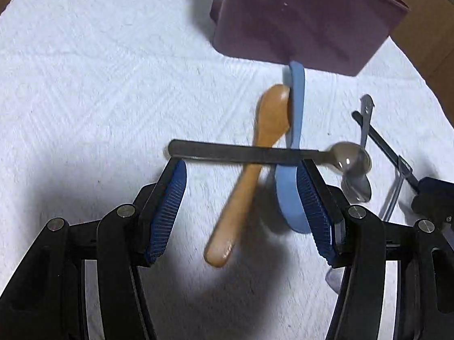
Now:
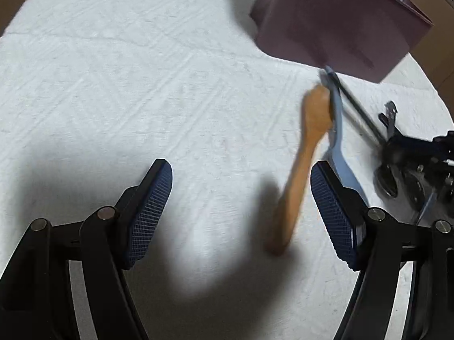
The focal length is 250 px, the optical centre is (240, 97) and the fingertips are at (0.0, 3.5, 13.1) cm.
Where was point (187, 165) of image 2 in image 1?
[127, 175]
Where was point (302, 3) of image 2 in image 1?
out of view
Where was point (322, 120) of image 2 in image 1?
[278, 121]
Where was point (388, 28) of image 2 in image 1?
[360, 17]
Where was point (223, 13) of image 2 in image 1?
[181, 16]
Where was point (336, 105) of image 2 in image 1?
[295, 105]
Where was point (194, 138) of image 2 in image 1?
[137, 148]
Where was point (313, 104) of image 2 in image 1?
[269, 105]
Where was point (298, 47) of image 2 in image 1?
[260, 44]
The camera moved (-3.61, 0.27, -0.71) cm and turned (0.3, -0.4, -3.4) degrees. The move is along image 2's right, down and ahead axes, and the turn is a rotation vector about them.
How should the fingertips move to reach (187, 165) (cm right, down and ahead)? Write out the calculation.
Same point in image 1: (127, 175)
Lens distortion: too large to triangulate
Depth: about 13.7 cm
Right of the camera: about -3.0 cm
Down from the camera: about 3.9 cm
Offset = (right, down, depth) - fingertips = (-3.0, 3.9, 13.7) - (0.0, 3.5, 13.1) = (-3.0, 0.4, 0.6) cm
Would closing now pinch that exact spot? maybe
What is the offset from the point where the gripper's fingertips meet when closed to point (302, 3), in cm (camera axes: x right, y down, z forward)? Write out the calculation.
Same point in image 1: out of view, so can't triangulate
Depth: about 18.8 cm
Right of the camera: about 5.1 cm
Down from the camera: about -7.6 cm
Offset = (right, down, depth) - fingertips = (5.1, -7.6, 18.8) - (0.0, 3.5, 13.1) = (5.1, -11.1, 5.7) cm
Would closing now pinch that exact spot? no
